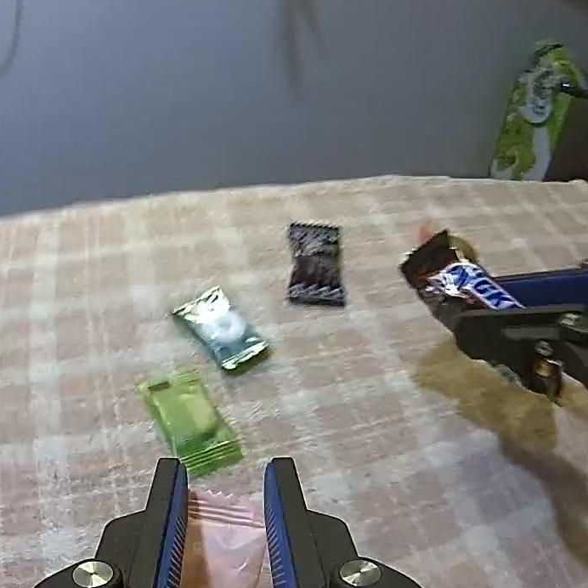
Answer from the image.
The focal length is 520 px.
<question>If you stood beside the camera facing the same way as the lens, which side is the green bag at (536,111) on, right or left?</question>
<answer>Right</answer>
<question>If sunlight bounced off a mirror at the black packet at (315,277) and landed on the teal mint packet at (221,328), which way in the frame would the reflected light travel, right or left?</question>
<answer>Left</answer>
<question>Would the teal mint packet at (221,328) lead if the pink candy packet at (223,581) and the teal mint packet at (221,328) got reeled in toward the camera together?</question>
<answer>No</answer>
